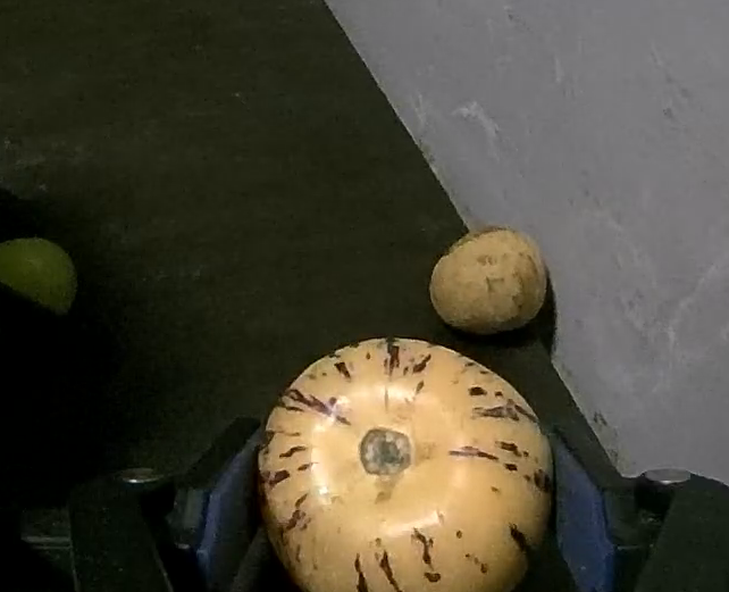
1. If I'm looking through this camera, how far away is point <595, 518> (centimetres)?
10.4 centimetres
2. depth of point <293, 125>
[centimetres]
27.6 centimetres
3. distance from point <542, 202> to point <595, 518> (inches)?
4.7 inches
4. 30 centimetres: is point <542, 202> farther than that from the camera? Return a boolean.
false
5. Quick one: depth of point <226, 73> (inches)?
11.7 inches
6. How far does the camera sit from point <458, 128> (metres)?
0.249 metres
